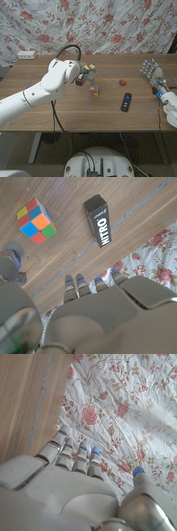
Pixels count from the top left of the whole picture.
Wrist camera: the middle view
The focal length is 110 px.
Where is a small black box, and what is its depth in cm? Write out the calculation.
Pixel: (98, 220)
Opposite edges: (92, 196), (108, 243)
Size in the image = sqrt((108 - 92)**2 + (243 - 196)**2) = 50 px
Physical size ~ 12.9 cm
Depth = focal length * physical size / size in the image = 110 * 12.9 / 50 = 28.4 cm
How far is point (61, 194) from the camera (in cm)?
22.6
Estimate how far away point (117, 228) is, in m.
0.379
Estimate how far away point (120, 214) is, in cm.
33.3
